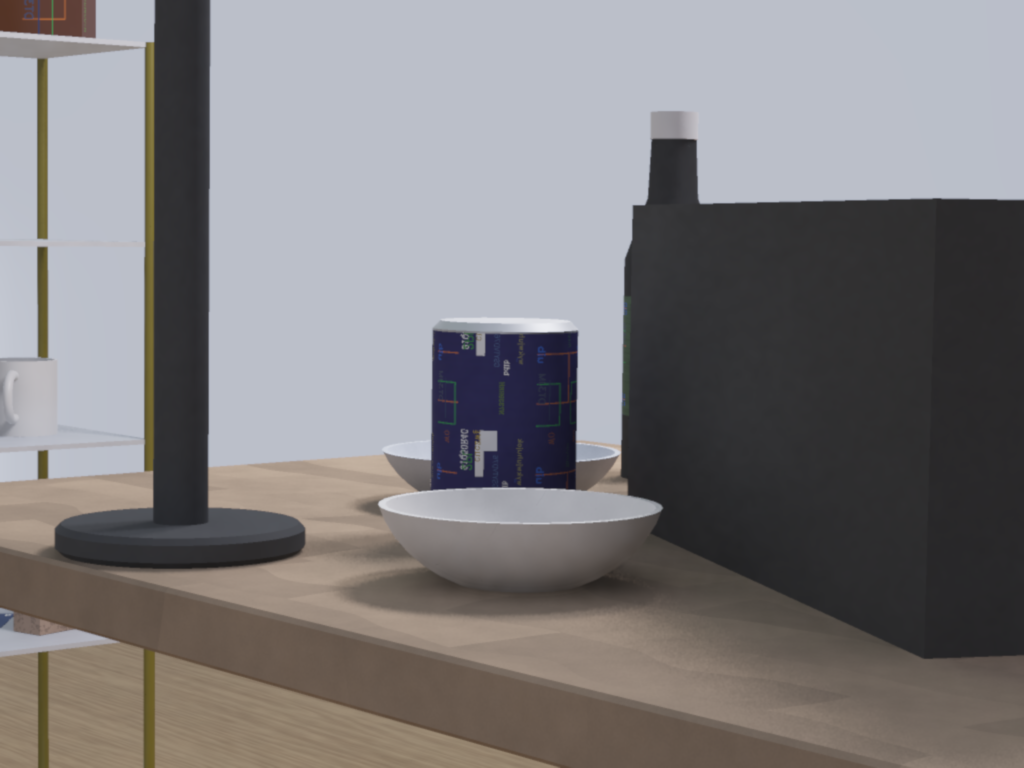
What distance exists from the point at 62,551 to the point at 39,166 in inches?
60.29

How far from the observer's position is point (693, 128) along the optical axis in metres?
1.383

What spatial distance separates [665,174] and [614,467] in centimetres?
20.5

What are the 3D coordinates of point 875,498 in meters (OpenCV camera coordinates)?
(0.142, 0.045, 0.861)

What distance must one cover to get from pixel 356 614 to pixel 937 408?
9.81 inches

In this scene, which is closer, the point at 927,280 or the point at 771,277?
the point at 927,280

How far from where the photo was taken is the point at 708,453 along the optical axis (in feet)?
3.460

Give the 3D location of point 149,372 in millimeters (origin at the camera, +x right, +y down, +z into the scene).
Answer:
(-381, -12, 2322)

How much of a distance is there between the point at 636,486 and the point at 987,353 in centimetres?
37.6

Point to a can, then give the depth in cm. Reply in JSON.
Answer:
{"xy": [504, 403], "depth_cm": 108.9}

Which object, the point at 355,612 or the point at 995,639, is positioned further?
the point at 355,612

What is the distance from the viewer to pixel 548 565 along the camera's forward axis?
0.932m

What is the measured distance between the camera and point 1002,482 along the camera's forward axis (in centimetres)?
82.0

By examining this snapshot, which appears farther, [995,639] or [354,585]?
[354,585]

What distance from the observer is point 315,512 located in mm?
1211

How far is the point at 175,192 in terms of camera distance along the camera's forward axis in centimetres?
103.7

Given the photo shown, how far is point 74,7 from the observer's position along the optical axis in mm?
2296

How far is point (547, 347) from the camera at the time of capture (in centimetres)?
109.3
